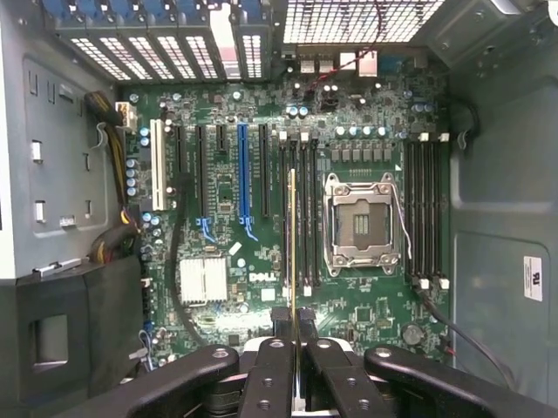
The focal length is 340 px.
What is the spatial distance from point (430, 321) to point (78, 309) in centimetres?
31.8

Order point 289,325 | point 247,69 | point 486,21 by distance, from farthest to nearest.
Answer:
point 247,69
point 486,21
point 289,325

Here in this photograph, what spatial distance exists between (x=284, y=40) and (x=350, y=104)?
0.091m

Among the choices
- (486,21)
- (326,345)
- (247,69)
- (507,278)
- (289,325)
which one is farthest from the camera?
(247,69)

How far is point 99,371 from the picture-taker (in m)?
0.236

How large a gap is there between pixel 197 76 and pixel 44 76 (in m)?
0.128

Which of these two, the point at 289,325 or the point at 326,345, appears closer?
the point at 326,345

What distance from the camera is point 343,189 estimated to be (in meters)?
0.340

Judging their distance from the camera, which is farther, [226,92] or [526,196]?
[226,92]

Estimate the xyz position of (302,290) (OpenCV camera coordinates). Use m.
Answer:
(0.024, 0.076, 0.337)

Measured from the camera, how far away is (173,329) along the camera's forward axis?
343 millimetres

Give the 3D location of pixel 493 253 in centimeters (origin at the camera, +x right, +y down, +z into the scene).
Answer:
(18.0, 3.4, 28.4)

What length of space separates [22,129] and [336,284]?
0.283 m

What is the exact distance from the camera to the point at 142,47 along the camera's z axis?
256mm

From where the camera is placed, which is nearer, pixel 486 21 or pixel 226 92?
pixel 486 21

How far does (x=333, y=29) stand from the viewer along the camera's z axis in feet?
0.899

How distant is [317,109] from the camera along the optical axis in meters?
0.339

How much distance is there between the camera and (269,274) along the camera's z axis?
0.344 metres

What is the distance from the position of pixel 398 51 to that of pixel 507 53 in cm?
9.3

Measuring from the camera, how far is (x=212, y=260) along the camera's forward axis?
33.6 centimetres

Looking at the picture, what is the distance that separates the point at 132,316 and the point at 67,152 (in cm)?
14.4

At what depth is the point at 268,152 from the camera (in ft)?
1.107

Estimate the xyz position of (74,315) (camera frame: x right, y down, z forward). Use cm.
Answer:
(-13.0, 6.6, 21.8)
